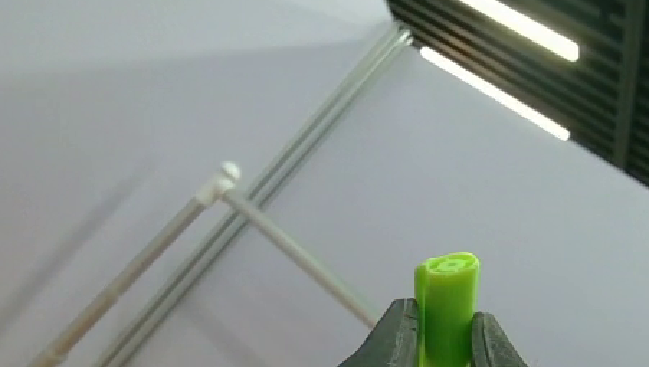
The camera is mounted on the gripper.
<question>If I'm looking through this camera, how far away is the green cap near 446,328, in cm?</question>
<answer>Somewhere near 14 cm.</answer>
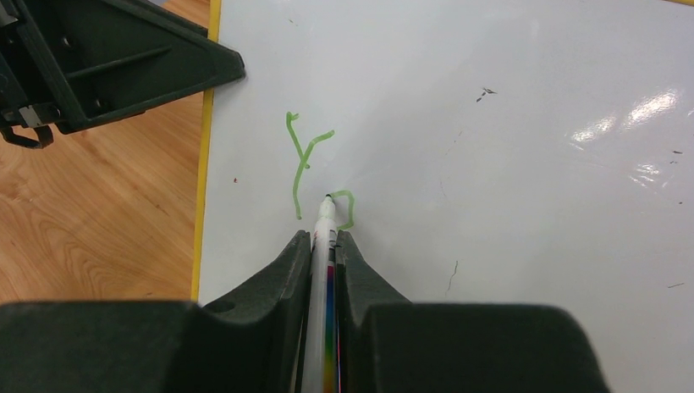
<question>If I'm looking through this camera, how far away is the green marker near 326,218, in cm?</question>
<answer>Somewhere near 16 cm.</answer>
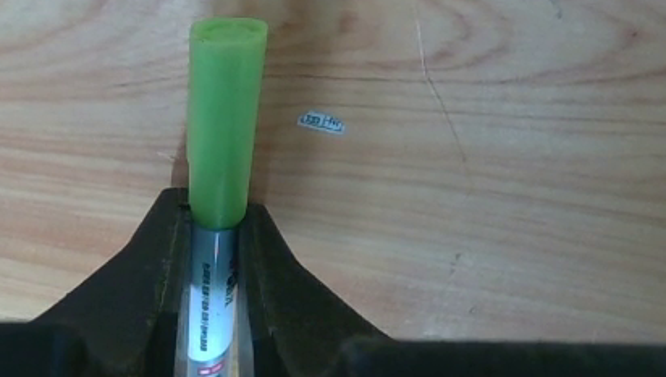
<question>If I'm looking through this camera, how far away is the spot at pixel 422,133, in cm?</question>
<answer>Somewhere near 14 cm.</answer>
